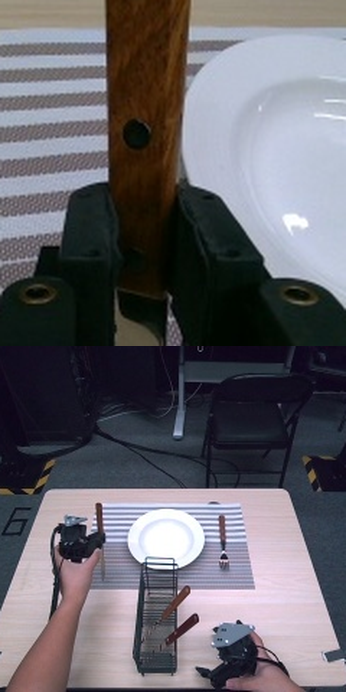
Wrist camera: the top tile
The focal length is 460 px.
**i need the depth for the wooden handle at pixel (147, 75)
a: 2 cm
b: 5 cm
c: 8 cm
d: 3 cm**
c: 8 cm

**what is distance of the spot at (64, 313) to the camera
a: 9 cm
b: 6 cm
c: 13 cm
d: 4 cm**
b: 6 cm

**what is distance between the spot at (151, 39) and the spot at (64, 313)
a: 5 cm
b: 9 cm**
a: 5 cm

**Tell me the distance from the camera to the spot at (179, 264).
a: 9 cm
b: 5 cm
c: 19 cm**
a: 9 cm

**what depth is the spot at (342, 264) at
a: 23 cm
b: 35 cm**
a: 23 cm

